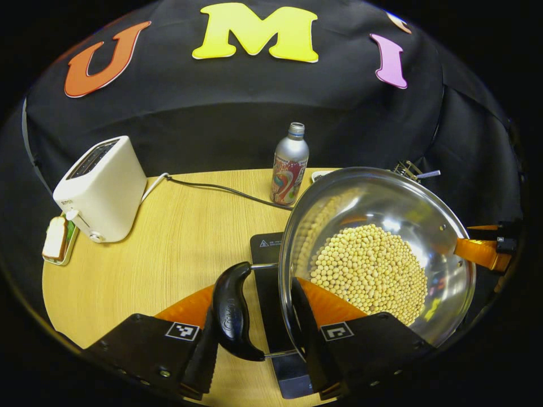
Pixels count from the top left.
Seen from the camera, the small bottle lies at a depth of 0.28m.
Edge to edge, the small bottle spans 0.06m.
